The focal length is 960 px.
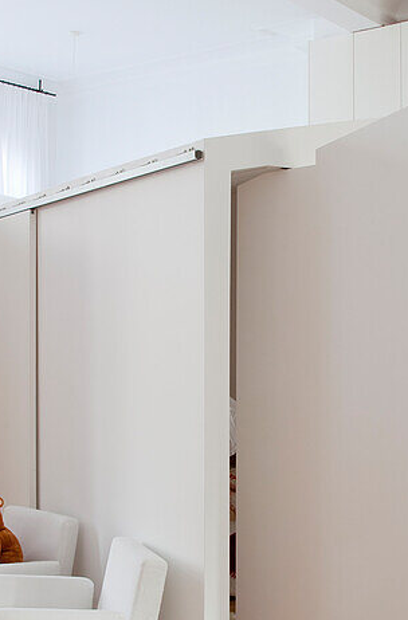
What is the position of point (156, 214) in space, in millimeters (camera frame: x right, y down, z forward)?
(-198, -401, 4025)

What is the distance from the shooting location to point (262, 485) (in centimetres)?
389

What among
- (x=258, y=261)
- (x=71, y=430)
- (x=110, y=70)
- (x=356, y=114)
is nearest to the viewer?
(x=258, y=261)

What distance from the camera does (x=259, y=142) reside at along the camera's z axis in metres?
3.74

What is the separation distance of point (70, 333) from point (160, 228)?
1054 millimetres

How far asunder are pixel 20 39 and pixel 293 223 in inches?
222

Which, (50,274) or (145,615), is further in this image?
(50,274)

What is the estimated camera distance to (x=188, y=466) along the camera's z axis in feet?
12.2

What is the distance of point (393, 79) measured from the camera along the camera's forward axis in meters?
7.57

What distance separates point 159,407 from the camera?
156 inches

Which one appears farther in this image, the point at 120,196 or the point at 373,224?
the point at 120,196

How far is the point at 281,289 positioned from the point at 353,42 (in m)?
4.51

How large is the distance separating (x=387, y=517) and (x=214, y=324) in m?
0.96

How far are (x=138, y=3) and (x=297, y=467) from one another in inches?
202

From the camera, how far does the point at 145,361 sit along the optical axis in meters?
4.07

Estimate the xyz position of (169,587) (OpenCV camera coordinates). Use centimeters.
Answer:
(-13, 110, 377)

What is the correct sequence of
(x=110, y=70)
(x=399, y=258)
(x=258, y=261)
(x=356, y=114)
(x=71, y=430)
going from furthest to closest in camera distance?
(x=110, y=70) > (x=356, y=114) > (x=71, y=430) > (x=258, y=261) > (x=399, y=258)

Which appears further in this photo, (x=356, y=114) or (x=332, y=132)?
(x=356, y=114)

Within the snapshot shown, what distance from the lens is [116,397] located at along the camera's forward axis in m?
4.32

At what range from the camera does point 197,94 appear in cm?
905

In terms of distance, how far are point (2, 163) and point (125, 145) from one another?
1.22 m

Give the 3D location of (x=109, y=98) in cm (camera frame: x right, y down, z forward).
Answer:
(-95, -213, 973)

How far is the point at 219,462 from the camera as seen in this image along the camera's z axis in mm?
3661
